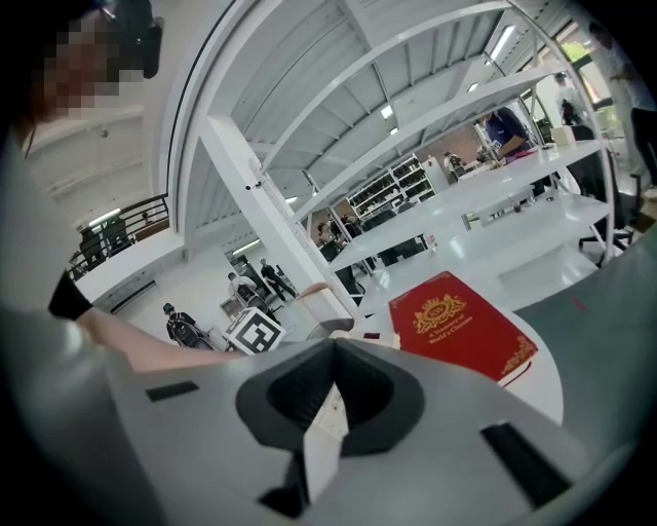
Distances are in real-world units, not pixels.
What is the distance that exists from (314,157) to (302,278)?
108.1 cm

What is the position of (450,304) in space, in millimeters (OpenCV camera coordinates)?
(225, 85, 254)

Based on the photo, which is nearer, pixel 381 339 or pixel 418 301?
pixel 381 339

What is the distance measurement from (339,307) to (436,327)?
0.909 m

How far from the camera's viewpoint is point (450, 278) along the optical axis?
30.4 centimetres

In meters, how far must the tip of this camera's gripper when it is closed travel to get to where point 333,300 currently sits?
1.007

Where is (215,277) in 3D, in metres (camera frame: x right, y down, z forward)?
(-3.038, 0.437, 3.372)

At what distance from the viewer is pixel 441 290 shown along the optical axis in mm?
296

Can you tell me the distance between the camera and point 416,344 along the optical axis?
237 millimetres

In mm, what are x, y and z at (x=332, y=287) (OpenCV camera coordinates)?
(-12, 152, 882)

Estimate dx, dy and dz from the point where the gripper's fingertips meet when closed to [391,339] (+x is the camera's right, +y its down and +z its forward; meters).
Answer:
(0.109, 0.087, 0.143)

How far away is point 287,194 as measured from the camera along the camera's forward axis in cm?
392.0

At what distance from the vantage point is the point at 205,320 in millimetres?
2871

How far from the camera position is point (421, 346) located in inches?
8.94

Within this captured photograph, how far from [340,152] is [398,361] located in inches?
183.68

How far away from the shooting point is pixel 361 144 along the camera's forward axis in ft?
12.524

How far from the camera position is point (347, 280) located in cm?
162.6

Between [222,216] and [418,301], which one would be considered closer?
[418,301]

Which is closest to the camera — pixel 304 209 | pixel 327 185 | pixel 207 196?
pixel 327 185

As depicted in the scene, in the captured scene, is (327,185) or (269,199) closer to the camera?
(327,185)

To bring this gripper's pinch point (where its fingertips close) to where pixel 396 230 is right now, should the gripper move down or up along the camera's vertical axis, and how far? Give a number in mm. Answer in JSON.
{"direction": "up", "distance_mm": 233}

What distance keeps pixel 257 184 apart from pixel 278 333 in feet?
3.461

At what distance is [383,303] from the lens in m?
1.029

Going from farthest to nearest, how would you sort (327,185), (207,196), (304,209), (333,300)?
(207,196) → (333,300) → (304,209) → (327,185)

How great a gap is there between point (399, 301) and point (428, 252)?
1.112 meters

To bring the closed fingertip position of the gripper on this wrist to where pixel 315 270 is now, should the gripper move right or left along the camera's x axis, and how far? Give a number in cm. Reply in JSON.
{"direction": "left", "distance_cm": 12.5}

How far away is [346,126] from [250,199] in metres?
0.936
